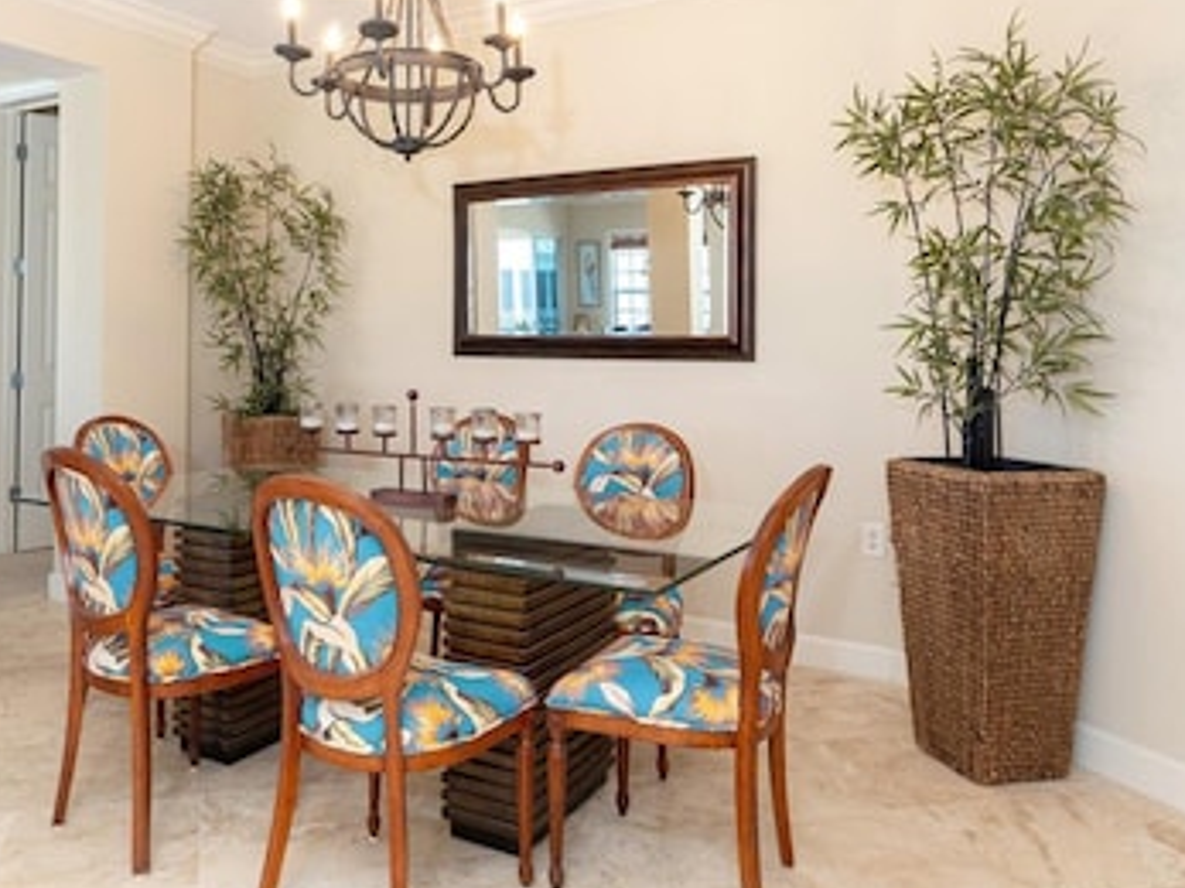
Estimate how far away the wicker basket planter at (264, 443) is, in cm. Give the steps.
Edges: (223, 443), (319, 443)
Physical span ≈ 40.8 cm
Span in the image = 319 - 223 = 96 px
Focal length ≈ 1050 px
Depth = focal length * physical span / span in the image = 1050 * 40.8 / 96 = 446.2 cm
